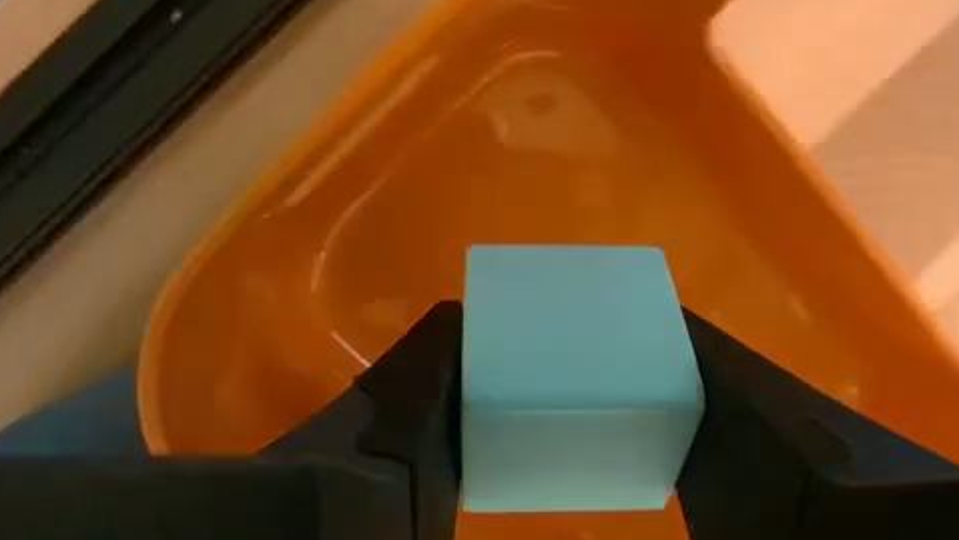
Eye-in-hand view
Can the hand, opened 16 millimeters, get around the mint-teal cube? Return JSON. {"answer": false}
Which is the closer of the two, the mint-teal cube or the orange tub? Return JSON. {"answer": "mint-teal cube"}
